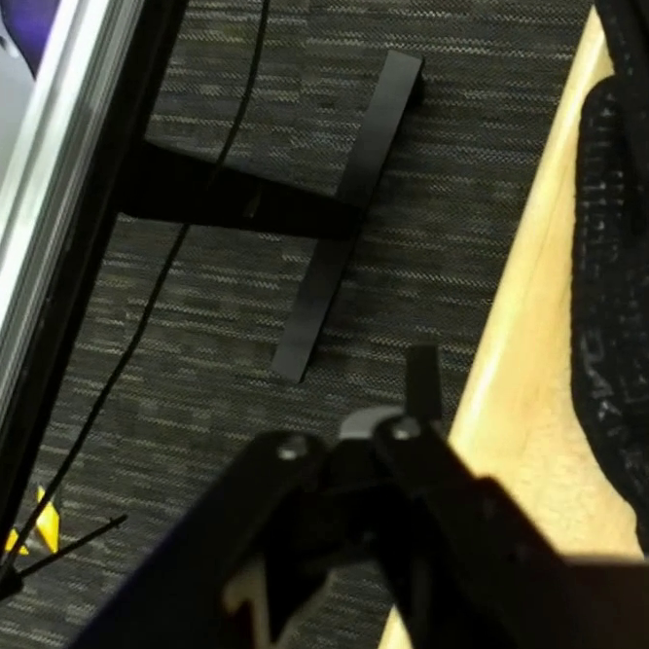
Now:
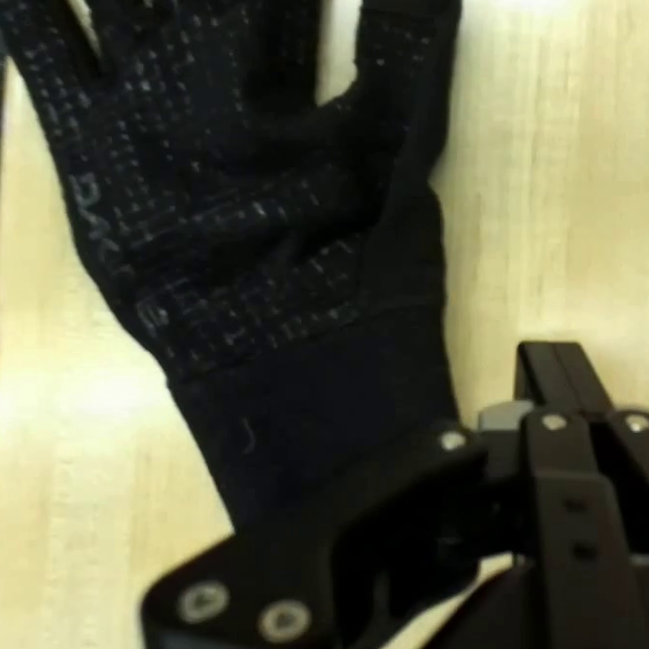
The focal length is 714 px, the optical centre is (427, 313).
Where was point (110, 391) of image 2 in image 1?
hidden
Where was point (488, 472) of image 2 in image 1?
on the gripper
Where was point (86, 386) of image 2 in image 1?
hidden
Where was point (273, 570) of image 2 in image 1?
on the gripper
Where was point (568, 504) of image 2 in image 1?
on the gripper
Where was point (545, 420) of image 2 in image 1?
on the gripper
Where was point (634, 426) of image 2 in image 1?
on the gripper
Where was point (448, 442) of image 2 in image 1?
on the gripper
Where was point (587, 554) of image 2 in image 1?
on the gripper
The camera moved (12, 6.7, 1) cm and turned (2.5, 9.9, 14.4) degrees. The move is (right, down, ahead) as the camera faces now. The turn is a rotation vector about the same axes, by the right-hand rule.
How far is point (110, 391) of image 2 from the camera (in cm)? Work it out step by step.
Match in image 1: hidden, so can't triangulate
Estimated depth ≈ 22.9 cm
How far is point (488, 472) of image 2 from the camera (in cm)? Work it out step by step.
Match in image 1: it moves with the camera, so can't triangulate
Estimated depth ≈ 12.0 cm
